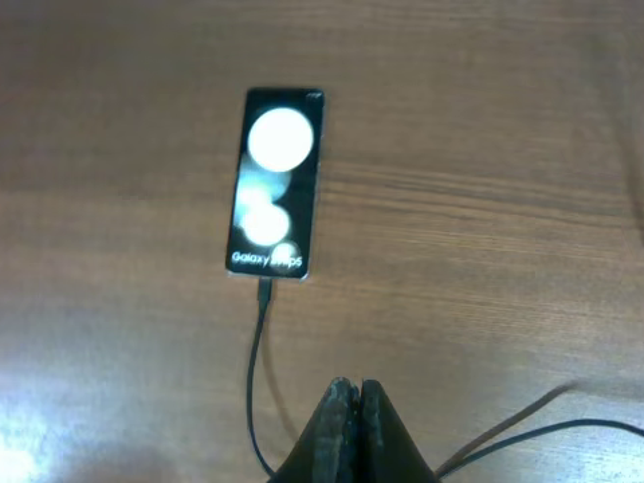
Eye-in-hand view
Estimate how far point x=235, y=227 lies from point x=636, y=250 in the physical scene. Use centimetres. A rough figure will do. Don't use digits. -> thirty-three centimetres
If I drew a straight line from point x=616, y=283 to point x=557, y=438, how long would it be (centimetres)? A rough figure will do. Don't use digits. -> thirteen centimetres
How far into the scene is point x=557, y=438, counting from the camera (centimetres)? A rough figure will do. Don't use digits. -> thirty-one centimetres
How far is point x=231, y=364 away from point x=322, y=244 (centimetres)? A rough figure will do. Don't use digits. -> twelve centimetres
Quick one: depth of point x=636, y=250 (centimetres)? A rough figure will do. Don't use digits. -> thirty-two centimetres
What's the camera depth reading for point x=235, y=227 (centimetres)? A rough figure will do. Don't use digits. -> thirty-eight centimetres
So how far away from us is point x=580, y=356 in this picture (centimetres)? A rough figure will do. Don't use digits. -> thirty-two centimetres
